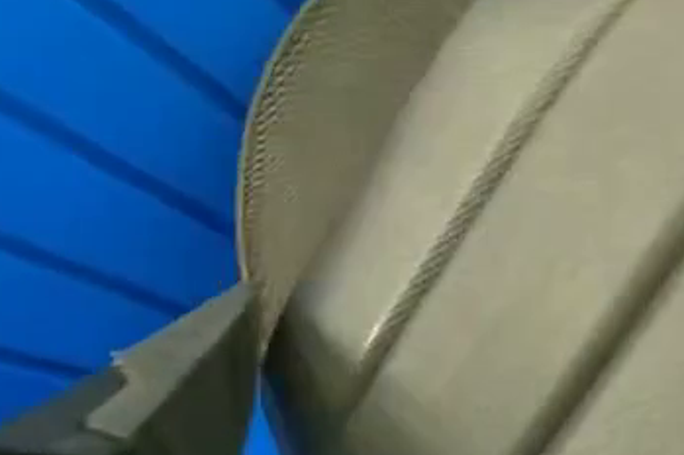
Getting the fingertips onto the bin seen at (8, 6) requires moving 3 inches left, 2 inches up and 2 inches forward.
